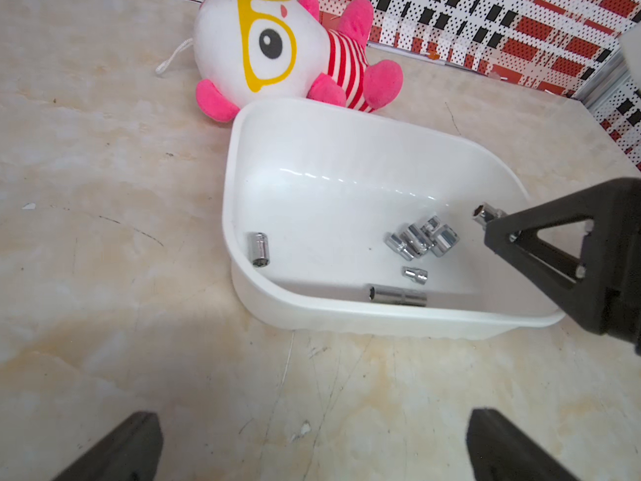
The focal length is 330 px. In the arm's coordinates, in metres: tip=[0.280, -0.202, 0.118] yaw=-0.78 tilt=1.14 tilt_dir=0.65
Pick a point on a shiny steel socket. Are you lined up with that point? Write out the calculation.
Shiny steel socket: at (404, 295)
Going straight down, the gripper lands at: (251, 465)
Gap right in the image ≈ 0.107 m
Gap up in the image ≈ 0.107 m
Image right, in the arm's axes = (cos(yaw), sin(yaw)) = (cos(-0.78), sin(-0.78)) = (0.711, -0.703)
Image up, in the arm's axes = (-sin(yaw), cos(yaw)) = (0.703, 0.711)
Move = gap right · image right + gap up · image up = 0.107 · (0.711, -0.703) + 0.107 · (0.703, 0.711) = (0.151, 0.001) m
Target = tip + move = (0.280, -0.202) + (0.151, 0.001) = (0.431, -0.201) m
Length of the move = √(0.151² + 0.001²) = 0.151 m
Lined up (within 0.02 m)? 0.151 ≥ 0.02, so no
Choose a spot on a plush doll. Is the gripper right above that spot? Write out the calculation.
Plush doll: at (266, 51)
Going straight down, the gripper lands at: (251, 465)
Gap right in the image ≈ -0.028 m (measured parallel to the ground, though from here the point appears right of the landing spot)
Gap up in the image ≈ 0.265 m
Image right, in the arm's axes = (cos(yaw), sin(yaw)) = (cos(-0.78), sin(-0.78)) = (0.711, -0.703)
Image up, in the arm's axes = (-sin(yaw), cos(yaw)) = (0.703, 0.711)
Move = gap right · image right + gap up · image up = -0.028 · (0.711, -0.703) + 0.265 · (0.703, 0.711) = (0.166, 0.208) m
Target = tip + move = (0.280, -0.202) + (0.166, 0.208) = (0.446, 0.006) m
Length of the move = √(0.166² + 0.208²) = 0.266 m
Lined up (within 0.02 m)? 0.266 ≥ 0.02, so no
